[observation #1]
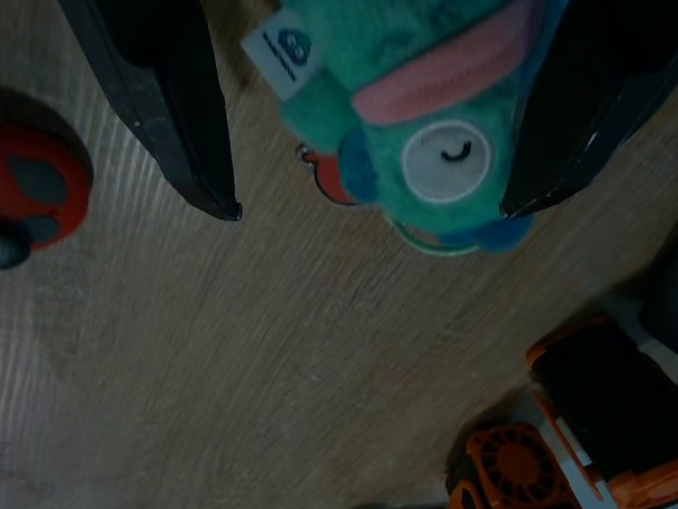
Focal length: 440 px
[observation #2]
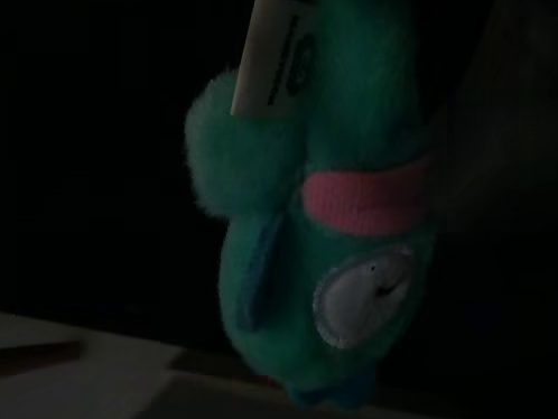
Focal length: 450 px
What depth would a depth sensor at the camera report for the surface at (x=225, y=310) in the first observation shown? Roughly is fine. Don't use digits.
Nineteen centimetres.
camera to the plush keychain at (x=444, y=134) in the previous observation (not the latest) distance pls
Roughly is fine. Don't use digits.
Eleven centimetres.
